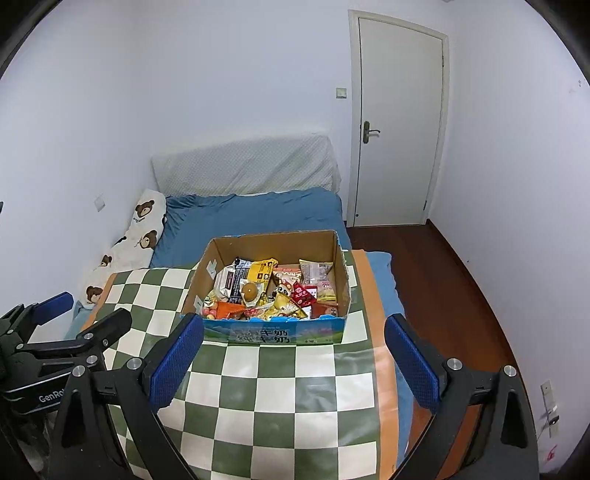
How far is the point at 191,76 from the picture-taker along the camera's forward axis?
1.237 m

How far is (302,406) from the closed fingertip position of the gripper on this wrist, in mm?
341

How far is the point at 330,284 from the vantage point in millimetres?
564

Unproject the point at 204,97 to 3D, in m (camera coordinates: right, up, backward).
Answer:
(-0.687, 1.174, -1.367)

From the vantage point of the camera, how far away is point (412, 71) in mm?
1203

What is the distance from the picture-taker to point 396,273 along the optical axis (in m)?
1.677

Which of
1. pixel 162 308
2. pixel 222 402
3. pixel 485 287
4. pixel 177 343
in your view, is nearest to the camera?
pixel 177 343

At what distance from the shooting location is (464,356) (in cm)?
105.6

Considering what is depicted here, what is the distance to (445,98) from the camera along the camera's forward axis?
1295 mm

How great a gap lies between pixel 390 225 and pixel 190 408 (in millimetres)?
2252

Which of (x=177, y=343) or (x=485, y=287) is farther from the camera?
(x=485, y=287)

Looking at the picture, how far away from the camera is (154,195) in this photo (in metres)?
1.500

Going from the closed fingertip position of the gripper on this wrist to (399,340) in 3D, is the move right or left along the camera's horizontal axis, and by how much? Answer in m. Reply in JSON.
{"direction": "right", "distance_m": 0.048}

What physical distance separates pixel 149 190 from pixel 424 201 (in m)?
2.509

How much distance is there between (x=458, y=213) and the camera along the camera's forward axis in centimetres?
159.1

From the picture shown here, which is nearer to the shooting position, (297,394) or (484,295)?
(297,394)

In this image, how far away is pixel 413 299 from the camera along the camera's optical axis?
1.472 m

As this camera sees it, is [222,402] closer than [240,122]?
Yes

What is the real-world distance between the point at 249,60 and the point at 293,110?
54.8cm

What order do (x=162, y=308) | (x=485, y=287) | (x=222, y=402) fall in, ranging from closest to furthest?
1. (x=222, y=402)
2. (x=162, y=308)
3. (x=485, y=287)

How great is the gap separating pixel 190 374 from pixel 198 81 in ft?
6.074

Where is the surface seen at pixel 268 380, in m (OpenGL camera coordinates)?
(-0.050, -0.260, -0.401)

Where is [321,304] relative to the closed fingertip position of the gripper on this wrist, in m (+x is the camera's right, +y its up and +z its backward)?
(0.062, -0.086, -0.369)

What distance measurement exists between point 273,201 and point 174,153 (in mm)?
954

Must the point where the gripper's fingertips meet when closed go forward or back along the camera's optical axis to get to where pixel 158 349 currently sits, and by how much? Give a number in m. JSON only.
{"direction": "back", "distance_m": 0.054}

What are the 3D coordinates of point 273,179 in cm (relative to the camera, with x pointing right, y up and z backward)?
(-16.4, 56.4, -175.9)

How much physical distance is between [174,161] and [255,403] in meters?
1.875
